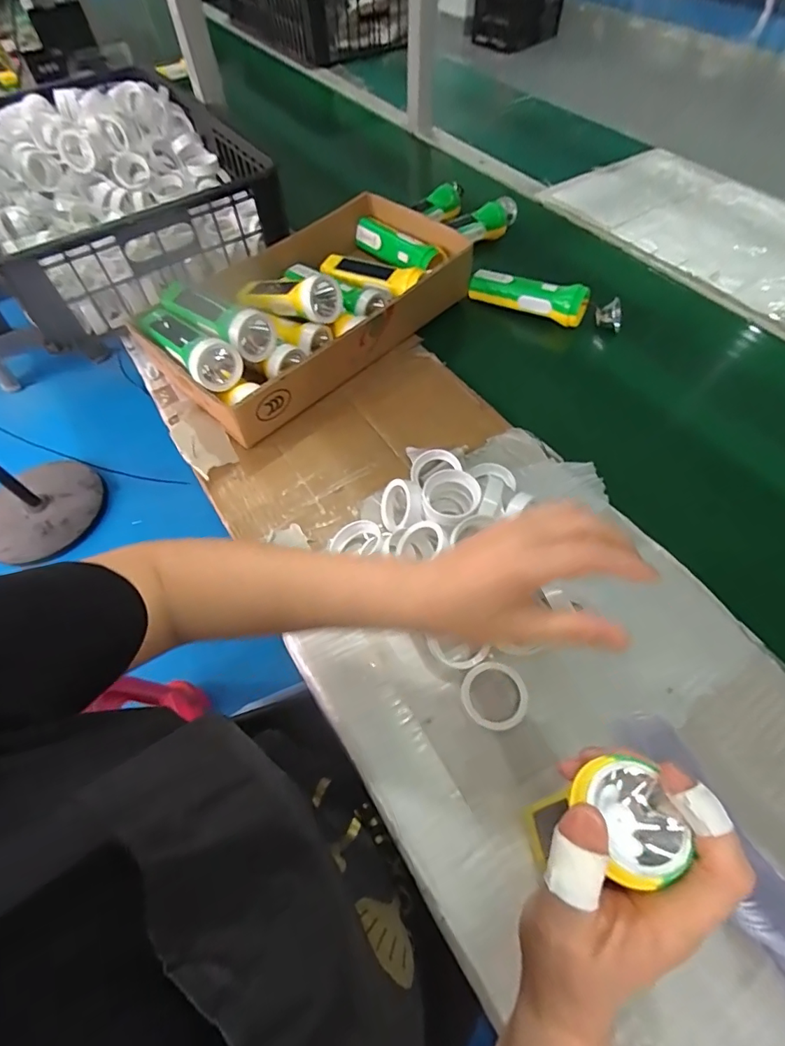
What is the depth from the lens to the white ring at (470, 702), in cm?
38.3
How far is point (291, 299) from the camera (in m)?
0.58
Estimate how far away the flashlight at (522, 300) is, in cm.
65.9
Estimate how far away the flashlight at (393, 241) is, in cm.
69.7
